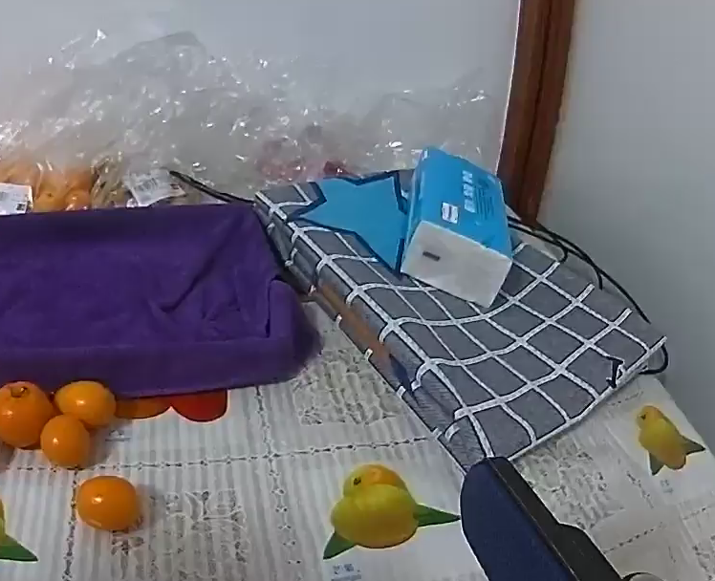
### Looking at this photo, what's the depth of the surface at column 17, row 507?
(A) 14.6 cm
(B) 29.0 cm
(B) 29.0 cm

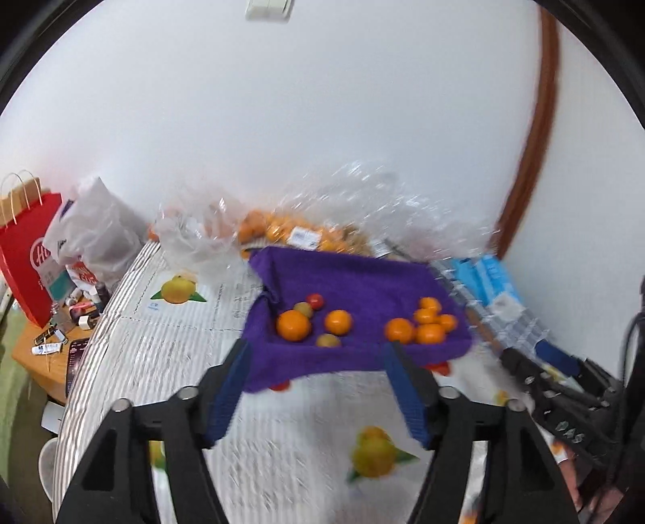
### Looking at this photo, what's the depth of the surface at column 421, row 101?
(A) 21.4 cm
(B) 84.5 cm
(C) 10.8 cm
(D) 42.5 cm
(D) 42.5 cm

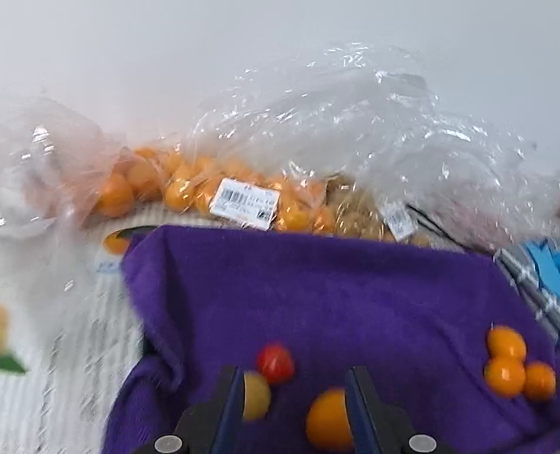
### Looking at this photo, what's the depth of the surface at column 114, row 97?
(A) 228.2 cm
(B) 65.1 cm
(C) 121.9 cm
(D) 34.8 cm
(D) 34.8 cm

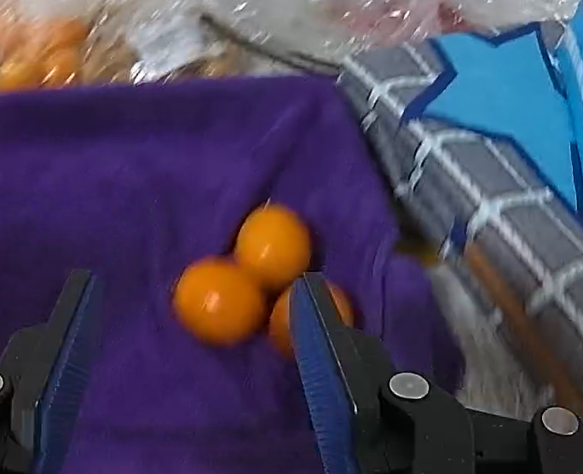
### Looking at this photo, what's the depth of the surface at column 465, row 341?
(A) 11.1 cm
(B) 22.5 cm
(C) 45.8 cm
(B) 22.5 cm

